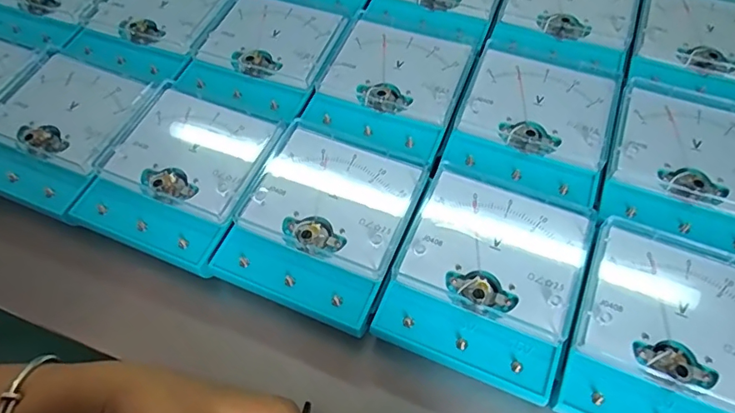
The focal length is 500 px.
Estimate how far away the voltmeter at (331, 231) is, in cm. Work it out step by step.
Opposite edges: (351, 144), (282, 305)
True size ≈ 11.2 cm
Apparent size = √((351 − 282)² + (305 − 144)²) = 175 px
Distance from the camera = focal length × true size / apparent size = 500 × 11.2 / 175 = 32.0 cm
